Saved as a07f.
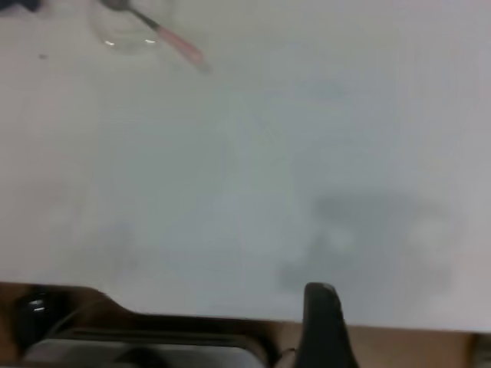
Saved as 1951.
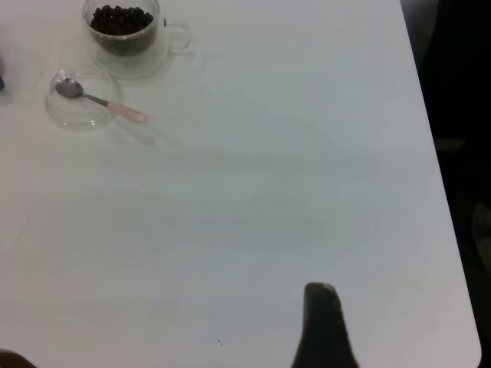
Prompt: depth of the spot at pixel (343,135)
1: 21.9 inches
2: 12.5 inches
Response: 1

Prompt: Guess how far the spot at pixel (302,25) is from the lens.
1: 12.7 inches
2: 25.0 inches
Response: 2

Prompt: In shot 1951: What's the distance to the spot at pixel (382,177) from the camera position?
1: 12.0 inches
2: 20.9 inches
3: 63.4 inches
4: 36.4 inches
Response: 2

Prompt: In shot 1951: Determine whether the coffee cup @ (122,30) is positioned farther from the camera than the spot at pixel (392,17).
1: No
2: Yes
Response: 1

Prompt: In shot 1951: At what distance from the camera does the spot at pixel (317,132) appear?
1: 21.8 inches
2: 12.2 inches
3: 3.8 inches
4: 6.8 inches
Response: 1

